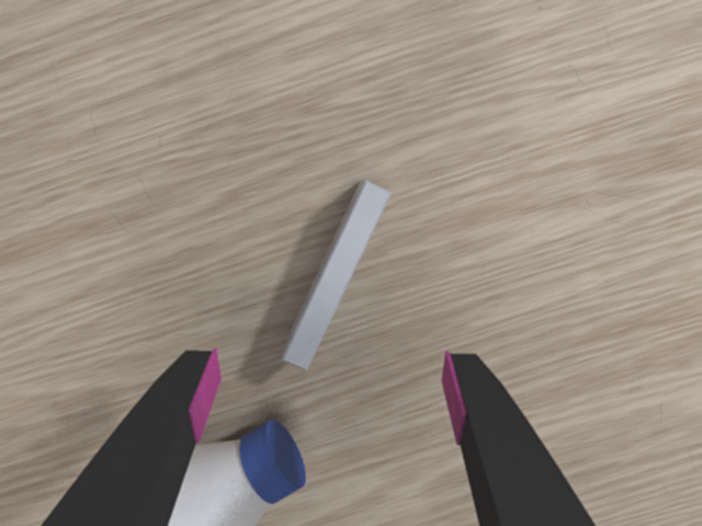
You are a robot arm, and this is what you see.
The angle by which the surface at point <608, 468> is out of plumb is 90°.
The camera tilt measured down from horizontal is 80°.
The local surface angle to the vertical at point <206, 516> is 66°.
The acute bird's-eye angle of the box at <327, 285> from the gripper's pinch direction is 66°.
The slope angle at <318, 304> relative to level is 0°.
